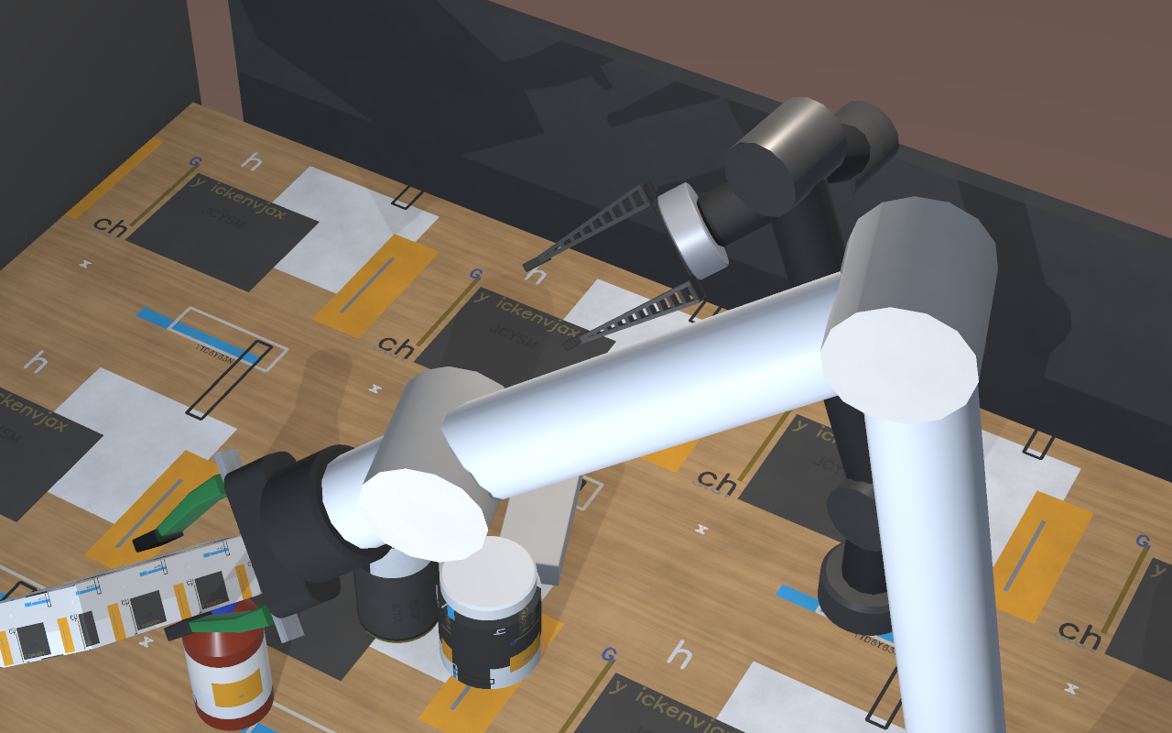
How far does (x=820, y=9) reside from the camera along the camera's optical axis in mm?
3455

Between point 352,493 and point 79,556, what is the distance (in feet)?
1.937

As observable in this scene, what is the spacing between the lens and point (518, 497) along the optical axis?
176.4 cm

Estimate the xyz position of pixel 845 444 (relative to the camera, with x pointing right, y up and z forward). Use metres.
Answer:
(0.191, -0.058, 1.593)

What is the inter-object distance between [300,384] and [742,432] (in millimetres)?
387

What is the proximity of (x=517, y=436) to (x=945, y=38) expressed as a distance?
2.386m

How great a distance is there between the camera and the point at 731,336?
3.556 ft

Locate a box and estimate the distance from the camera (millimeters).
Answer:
[124,601], 1303 millimeters

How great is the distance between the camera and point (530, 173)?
2.128 m

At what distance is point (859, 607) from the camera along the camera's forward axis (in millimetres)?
1676

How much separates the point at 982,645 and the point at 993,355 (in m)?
0.808

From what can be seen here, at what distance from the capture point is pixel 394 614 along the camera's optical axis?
165.9 cm

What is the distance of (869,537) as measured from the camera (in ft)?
5.322

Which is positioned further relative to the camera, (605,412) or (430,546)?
(430,546)

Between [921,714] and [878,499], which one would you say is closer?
[878,499]

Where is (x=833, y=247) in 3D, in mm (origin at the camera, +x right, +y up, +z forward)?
(173, 83, 1510)

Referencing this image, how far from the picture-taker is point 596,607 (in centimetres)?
171.6

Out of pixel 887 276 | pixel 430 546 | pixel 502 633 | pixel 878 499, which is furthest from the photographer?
pixel 502 633
